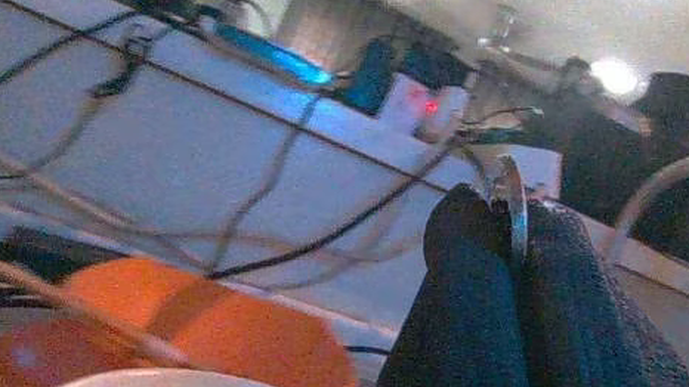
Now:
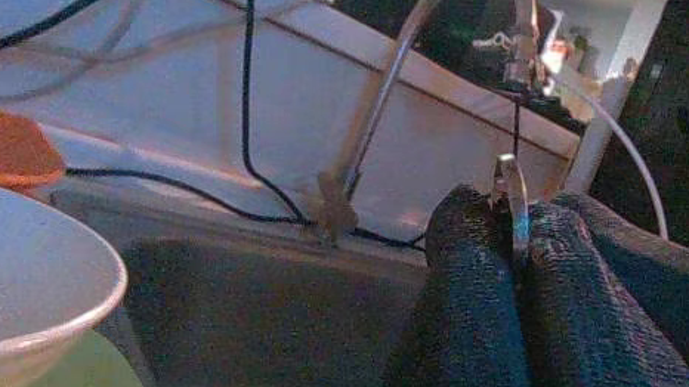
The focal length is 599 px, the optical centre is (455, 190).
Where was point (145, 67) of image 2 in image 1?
[397, 260]
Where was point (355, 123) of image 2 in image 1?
hidden
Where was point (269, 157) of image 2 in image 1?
hidden
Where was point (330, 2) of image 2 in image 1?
[556, 198]
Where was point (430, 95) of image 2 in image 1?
[645, 278]
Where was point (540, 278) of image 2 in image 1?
on the gripper
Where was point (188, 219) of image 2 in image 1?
out of view
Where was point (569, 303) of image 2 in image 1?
on the gripper
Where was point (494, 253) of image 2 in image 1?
on the gripper
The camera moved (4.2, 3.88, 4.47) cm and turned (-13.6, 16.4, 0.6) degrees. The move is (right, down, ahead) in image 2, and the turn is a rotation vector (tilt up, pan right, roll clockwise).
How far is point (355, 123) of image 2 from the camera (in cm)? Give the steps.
In image 1: hidden, so can't triangulate
Depth ~ 64.1 cm
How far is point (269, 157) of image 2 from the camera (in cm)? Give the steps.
In image 1: hidden, so can't triangulate
Depth ~ 59.5 cm
